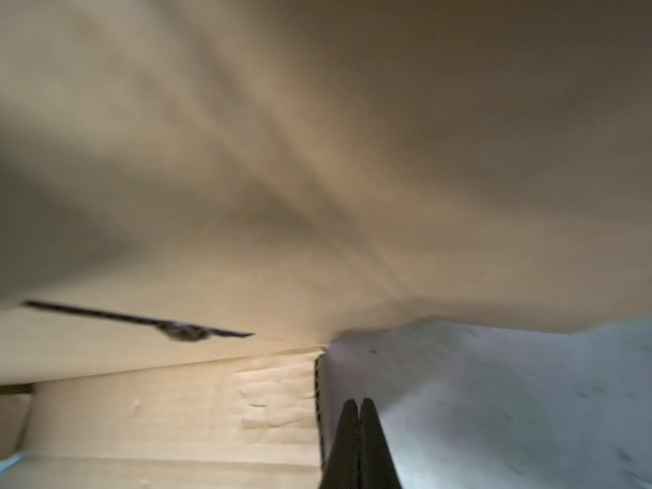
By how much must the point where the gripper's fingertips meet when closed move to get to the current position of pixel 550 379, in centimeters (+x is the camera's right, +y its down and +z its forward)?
(7.6, -0.6, 0.2)

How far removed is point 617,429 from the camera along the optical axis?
8.2 cm

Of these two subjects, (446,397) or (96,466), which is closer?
(446,397)

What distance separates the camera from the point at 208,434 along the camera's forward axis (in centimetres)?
16.3

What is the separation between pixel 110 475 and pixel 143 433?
0.039 m

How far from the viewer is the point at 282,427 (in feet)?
0.464

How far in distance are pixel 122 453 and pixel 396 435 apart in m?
0.188

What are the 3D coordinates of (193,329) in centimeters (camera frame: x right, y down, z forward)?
(-5.3, 3.3, 11.7)

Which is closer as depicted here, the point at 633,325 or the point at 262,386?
the point at 633,325

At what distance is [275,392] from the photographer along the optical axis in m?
0.148

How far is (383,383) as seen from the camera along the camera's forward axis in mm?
123

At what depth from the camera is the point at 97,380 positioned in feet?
0.716

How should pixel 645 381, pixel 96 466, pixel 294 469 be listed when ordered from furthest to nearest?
pixel 96 466, pixel 294 469, pixel 645 381

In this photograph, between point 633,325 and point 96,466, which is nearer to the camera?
point 633,325

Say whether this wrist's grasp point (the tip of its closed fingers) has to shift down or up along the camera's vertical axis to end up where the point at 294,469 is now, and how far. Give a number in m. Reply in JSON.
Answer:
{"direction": "down", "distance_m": 0.049}

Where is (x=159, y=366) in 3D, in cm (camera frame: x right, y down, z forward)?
(-10.5, 7.4, 18.6)

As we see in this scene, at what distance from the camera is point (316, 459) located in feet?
0.423

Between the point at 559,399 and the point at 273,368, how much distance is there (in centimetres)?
13.0

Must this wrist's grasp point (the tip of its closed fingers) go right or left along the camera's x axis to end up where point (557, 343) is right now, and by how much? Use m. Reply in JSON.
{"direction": "right", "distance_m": 0.079}

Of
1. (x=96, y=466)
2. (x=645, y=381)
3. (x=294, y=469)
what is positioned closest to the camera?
(x=645, y=381)

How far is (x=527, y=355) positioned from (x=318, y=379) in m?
0.093

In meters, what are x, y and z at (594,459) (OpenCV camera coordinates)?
(0.095, 0.071, 0.084)

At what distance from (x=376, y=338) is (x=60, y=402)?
26.3 centimetres

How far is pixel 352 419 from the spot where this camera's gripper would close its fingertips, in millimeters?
13

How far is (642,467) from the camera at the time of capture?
0.255 feet

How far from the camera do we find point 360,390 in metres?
0.127

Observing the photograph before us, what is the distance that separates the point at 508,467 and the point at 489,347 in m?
0.041
